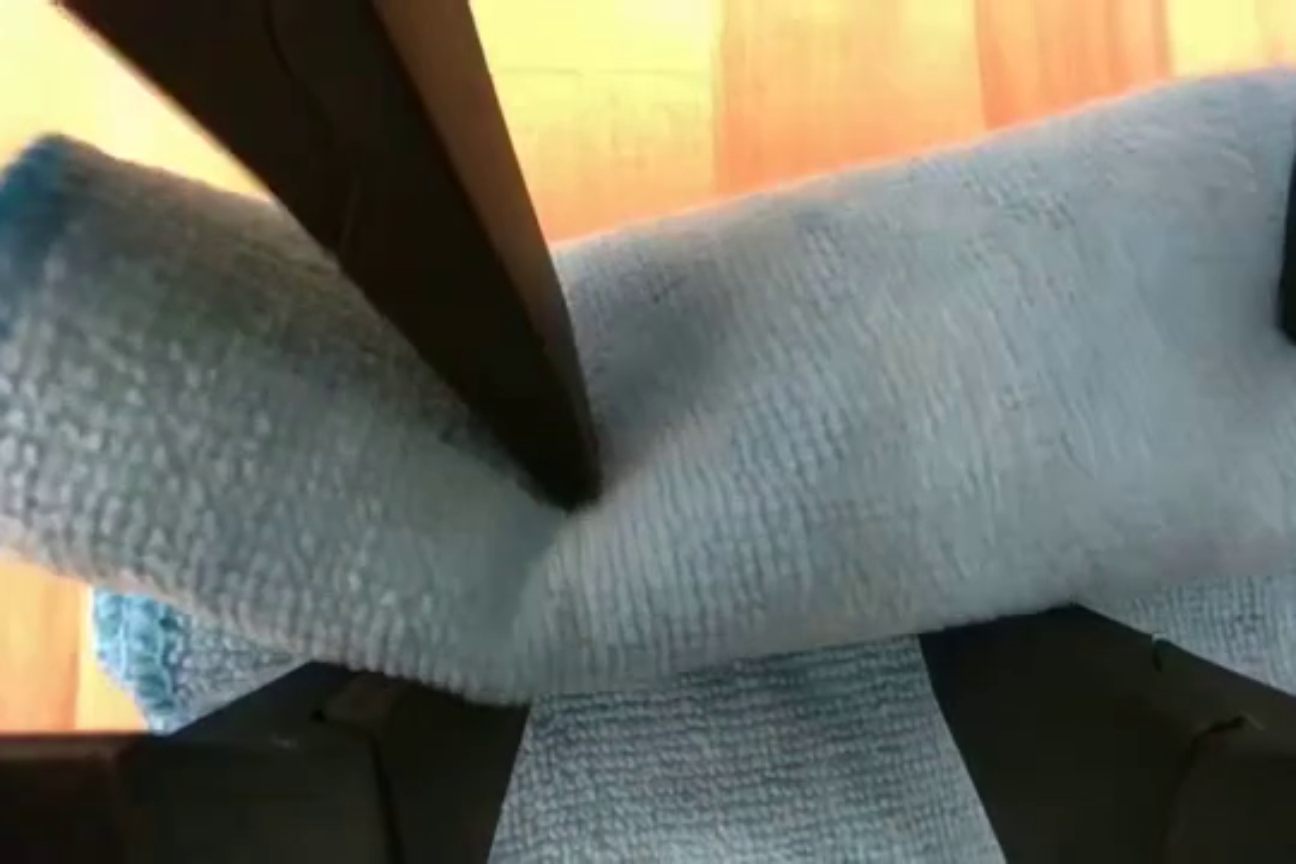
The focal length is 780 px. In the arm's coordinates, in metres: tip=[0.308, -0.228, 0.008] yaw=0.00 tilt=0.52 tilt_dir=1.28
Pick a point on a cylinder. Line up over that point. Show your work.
Cylinder: pixel (848, 457)
Going straight down, the gripper lands at: (731, 575)
Gap right in the picture ≈ 0.005 m
Gap up in the picture ≈ 0.013 m
Picture right, in the arm's axes = (cos(yaw), sin(yaw)) = (cos(0.00), sin(0.00)) = (1.000, 0.000)
Picture up, in the arm's axes = (-sin(yaw), cos(yaw)) = (0.000, 1.000)
Move = gap right · picture right + gap up · picture up = 0.005 · (1.000, 0.000) + 0.013 · (0.000, 1.000) = (0.005, 0.013) m
Goal = tip + move = (0.308, -0.228) + (0.005, 0.013) = (0.313, -0.215) m
Length of the move = √(0.005² + 0.013²) = 0.014 m
Lined up to begin with (within 0.02 m)? 0.014 < 0.02, so yes
